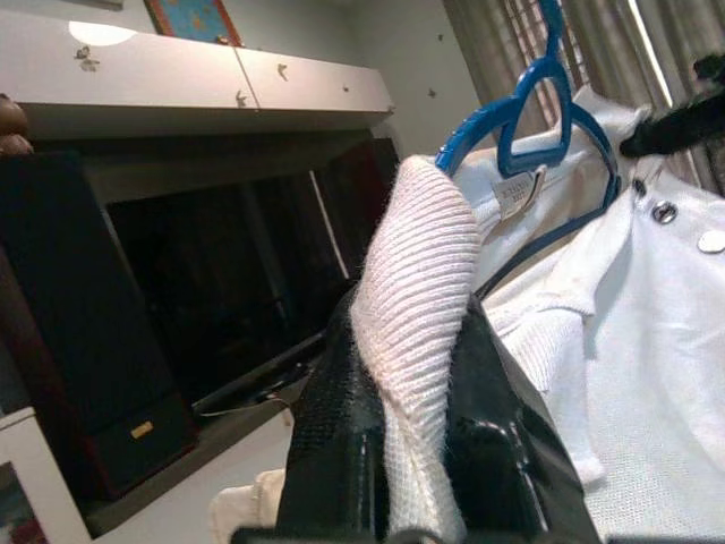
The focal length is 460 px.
The range from the camera to the spot at pixel (346,380) is 0.06 m.
The spot at pixel (424,300) is at a depth of 0.06 m.
Between the spot at pixel (241,495) and the spot at pixel (438,295), the one that comes first in depth is the spot at pixel (438,295).
